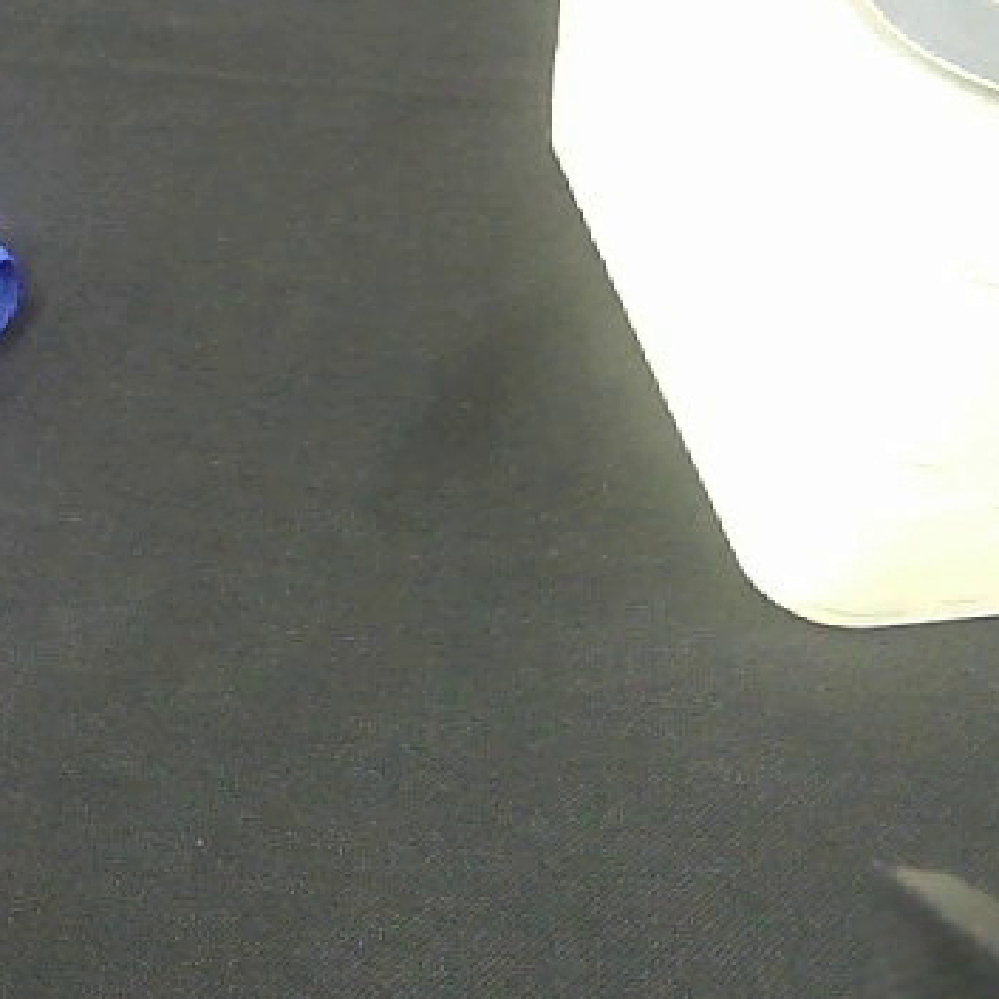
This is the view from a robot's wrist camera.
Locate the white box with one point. column 873, row 329
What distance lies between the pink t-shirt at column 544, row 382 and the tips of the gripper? I can't spot any pink t-shirt.
